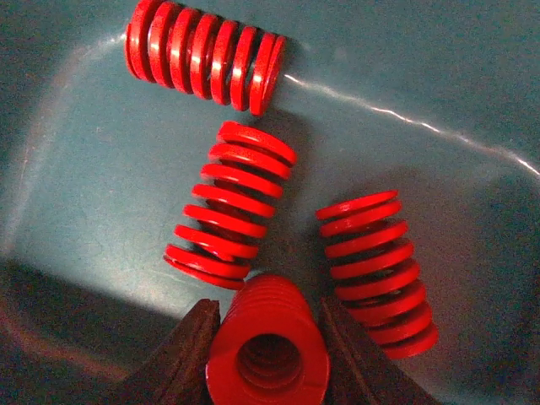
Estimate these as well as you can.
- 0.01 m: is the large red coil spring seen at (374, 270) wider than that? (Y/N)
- Y.
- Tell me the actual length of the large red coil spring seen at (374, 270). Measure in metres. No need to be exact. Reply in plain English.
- Looks like 0.05 m.
